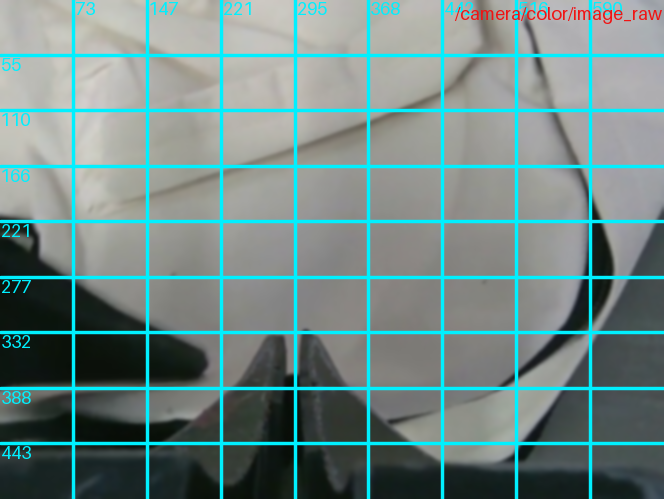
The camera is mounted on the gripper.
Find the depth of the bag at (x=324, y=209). 10.3 inches.
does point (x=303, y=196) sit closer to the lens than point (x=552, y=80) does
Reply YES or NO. NO.
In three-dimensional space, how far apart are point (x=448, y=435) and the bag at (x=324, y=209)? 4.5 inches.
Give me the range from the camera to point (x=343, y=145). 10.2 inches.
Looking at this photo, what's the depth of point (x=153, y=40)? 11.4 inches.
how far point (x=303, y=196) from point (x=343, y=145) 1.2 inches.
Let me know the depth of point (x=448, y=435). 8.3 inches.
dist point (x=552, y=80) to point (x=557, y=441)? 5.7 inches.
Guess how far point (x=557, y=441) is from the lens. 8.8 inches.
